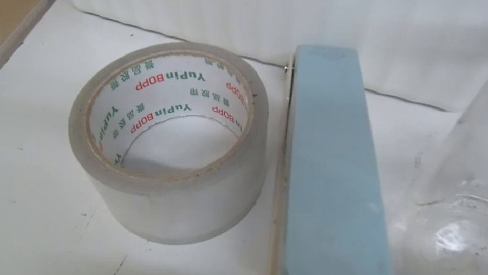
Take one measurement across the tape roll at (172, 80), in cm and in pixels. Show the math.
Real size ≈ 10.3 cm
Opposite edges: (127, 55), (235, 223)
Size in pixels = √((235 − 127)² + (223 − 55)²) = 200 px
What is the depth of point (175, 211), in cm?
15.6
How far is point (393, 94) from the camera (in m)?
0.219
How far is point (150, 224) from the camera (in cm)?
16.7
